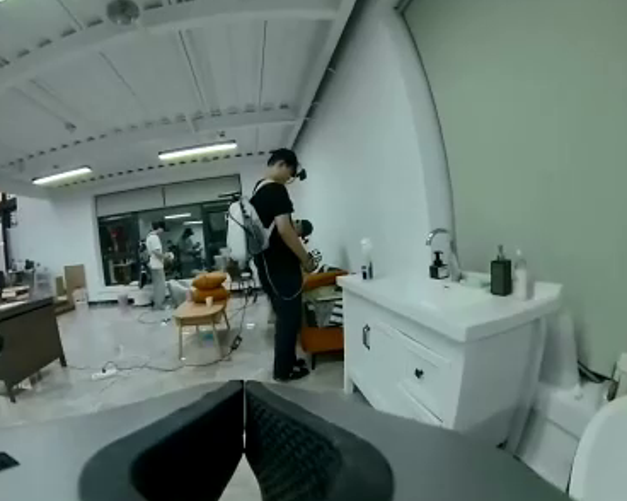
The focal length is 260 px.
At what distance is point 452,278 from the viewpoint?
1.234 metres

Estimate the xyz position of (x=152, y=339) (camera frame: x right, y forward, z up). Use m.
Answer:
(-1.863, 2.542, -1.081)

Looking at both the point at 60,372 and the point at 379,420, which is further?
the point at 60,372

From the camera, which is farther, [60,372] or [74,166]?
[74,166]

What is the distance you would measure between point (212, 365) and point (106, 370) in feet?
3.237

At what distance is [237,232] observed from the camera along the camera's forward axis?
5.197 feet

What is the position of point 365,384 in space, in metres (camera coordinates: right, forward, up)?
(0.309, 1.351, -0.730)

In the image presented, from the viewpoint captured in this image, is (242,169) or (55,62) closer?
(55,62)

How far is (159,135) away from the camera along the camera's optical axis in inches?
119.82

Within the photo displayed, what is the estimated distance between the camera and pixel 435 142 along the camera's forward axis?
1.493 m

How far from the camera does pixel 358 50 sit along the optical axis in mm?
1836

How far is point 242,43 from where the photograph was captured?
193.7cm

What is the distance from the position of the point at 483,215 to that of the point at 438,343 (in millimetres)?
871

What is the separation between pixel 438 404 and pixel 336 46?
2849mm

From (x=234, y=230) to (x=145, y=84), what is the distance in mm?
2103

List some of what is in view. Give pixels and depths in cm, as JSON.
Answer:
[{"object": "cabinet", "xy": [447, 346], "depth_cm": 74.1}]

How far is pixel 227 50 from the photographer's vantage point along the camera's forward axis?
196.5 centimetres

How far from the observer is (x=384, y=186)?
1912mm
